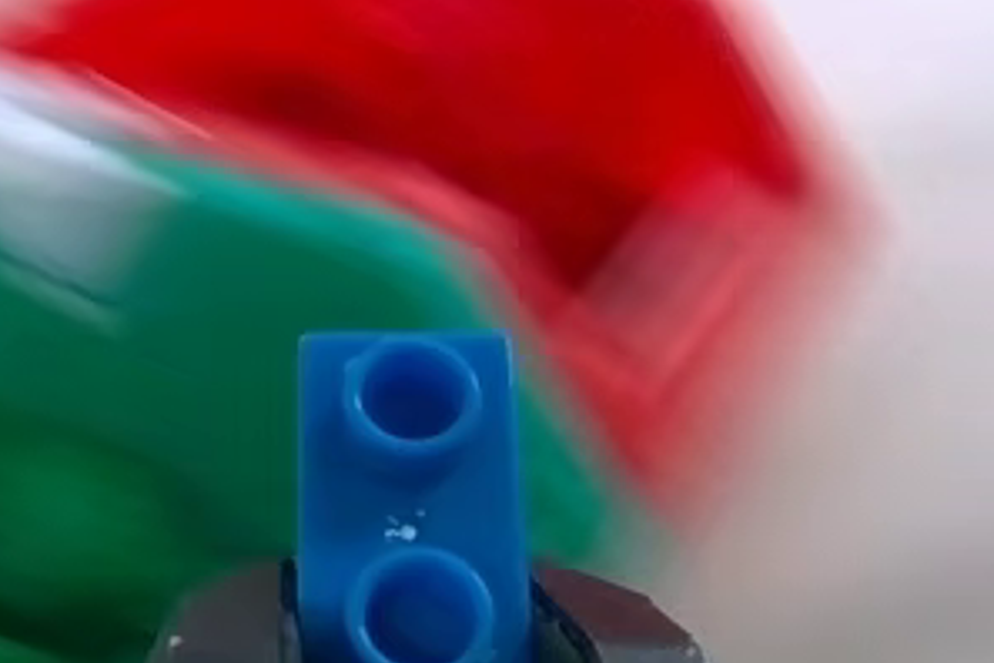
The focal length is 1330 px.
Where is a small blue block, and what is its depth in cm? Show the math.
Location: (406, 547)
Edge pixels: (299, 549), (527, 549)
Size in pixels = 527 - 299 = 228 px
Physical size: about 1.5 cm
Distance = focal length * physical size / size in pixels = 1330 * 1.5 / 228 = 8.8 cm
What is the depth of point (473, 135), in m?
0.312
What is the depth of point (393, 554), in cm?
8.6
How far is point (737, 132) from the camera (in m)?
0.288
